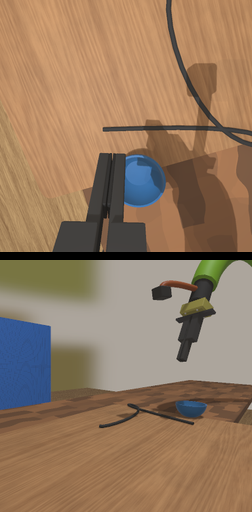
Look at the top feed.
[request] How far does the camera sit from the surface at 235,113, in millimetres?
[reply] Roughly 262 millimetres.
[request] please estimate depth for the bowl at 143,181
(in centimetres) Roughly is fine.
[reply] Maybe 29 centimetres.
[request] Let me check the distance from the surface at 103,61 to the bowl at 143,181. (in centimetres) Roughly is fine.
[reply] Close to 20 centimetres.
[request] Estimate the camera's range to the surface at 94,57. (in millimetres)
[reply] It's roughly 270 millimetres from the lens.
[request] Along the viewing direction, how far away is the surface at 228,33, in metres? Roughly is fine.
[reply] Its depth is about 0.24 metres.
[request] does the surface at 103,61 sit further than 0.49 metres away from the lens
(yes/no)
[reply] no
